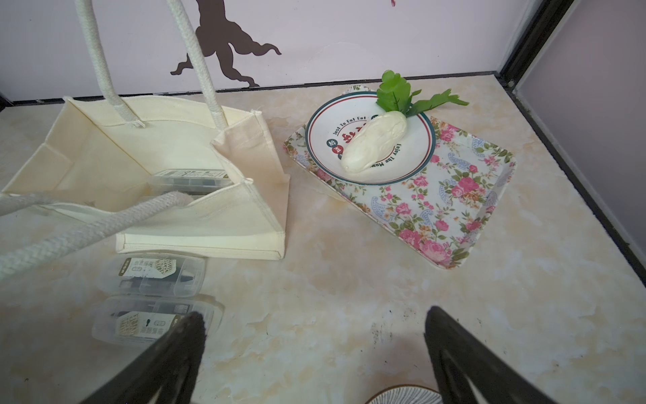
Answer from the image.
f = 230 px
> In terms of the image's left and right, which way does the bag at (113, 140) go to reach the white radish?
right
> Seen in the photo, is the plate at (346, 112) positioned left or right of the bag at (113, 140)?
right
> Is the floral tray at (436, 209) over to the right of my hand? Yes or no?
yes
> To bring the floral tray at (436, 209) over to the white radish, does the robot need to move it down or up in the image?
up
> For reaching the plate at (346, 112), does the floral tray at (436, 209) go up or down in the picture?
up
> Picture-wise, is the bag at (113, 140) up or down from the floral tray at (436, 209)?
up
